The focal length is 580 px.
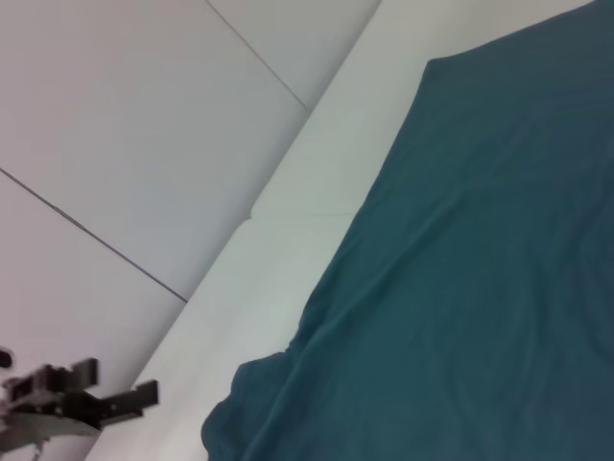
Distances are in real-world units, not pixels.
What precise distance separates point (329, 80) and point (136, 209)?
1.339ft

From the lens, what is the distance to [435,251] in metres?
0.536

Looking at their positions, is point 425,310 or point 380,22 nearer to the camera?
point 425,310

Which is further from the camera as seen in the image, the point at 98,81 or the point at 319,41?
the point at 319,41

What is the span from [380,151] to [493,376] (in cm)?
37.7

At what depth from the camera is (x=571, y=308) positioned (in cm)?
40.3

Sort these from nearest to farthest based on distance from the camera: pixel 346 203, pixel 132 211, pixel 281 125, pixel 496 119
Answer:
pixel 496 119 → pixel 346 203 → pixel 132 211 → pixel 281 125

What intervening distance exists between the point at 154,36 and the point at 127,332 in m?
0.423

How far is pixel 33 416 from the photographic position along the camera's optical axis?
0.492 meters

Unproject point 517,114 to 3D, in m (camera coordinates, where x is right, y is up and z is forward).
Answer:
(0.202, 0.117, 0.577)

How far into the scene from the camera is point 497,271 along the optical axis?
46.9 centimetres

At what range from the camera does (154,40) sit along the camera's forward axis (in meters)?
0.827

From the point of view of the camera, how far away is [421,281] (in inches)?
20.62

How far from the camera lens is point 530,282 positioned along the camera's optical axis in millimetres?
440

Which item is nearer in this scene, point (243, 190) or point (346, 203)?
point (346, 203)

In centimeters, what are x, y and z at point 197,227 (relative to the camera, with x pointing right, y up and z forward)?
(-17.6, 0.9, 88.6)

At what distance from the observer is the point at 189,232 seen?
87.9 cm

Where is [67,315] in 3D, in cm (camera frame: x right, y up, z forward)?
(-33.0, -11.1, 78.9)

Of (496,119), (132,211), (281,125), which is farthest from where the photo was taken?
(281,125)

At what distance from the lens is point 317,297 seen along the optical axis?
23.95 inches

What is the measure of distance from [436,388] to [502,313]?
0.075 m

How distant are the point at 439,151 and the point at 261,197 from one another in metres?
0.350

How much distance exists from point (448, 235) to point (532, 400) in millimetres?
189
